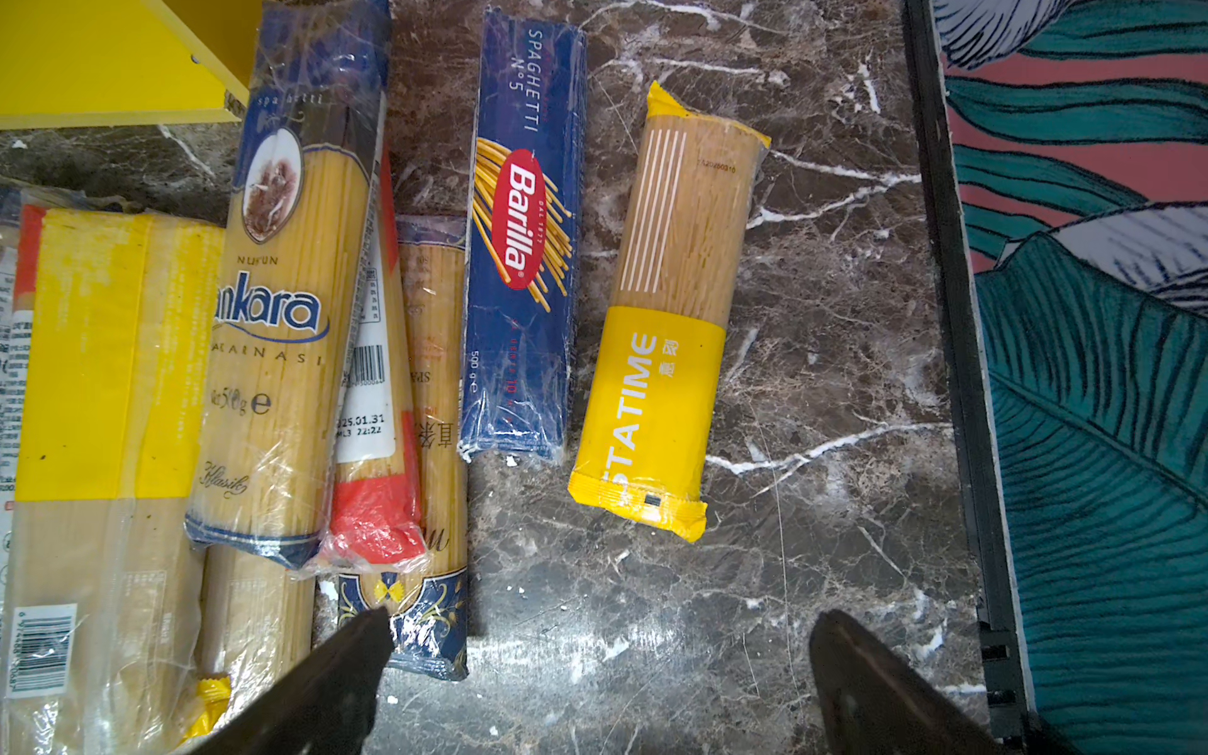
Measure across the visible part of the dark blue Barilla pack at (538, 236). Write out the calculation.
True size ~ 6.8 cm
Edge pixels: (468, 233), (578, 238)
Size in the image = sqrt((578 - 468)**2 + (238 - 233)**2) = 110 px
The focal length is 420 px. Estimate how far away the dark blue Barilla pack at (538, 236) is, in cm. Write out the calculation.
Depth = focal length * true size / size in the image = 420 * 6.8 / 110 = 26.0 cm
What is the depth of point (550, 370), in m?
0.26
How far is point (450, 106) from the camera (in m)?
0.31
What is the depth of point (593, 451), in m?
0.27
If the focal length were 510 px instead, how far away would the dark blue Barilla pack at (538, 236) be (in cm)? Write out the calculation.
Depth = focal length * true size / size in the image = 510 * 6.8 / 110 = 31.5 cm
